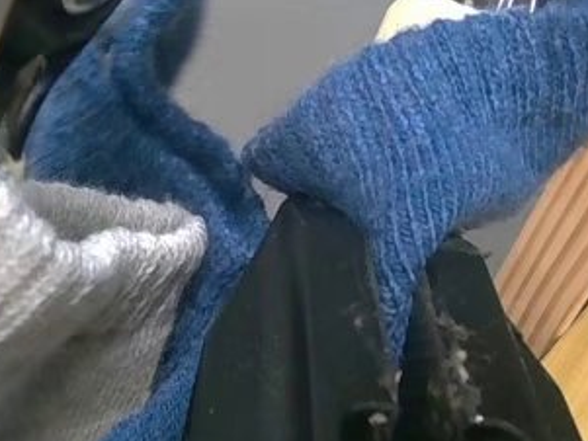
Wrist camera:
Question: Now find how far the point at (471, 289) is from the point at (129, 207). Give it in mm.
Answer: 37 millimetres

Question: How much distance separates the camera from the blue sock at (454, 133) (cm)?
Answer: 7.7 centimetres

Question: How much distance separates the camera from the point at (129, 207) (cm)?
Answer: 8.2 centimetres

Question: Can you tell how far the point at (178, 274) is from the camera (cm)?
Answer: 8.4 centimetres

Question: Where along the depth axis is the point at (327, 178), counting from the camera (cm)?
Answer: 7.8 centimetres

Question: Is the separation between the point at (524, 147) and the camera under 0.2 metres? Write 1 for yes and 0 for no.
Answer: 1

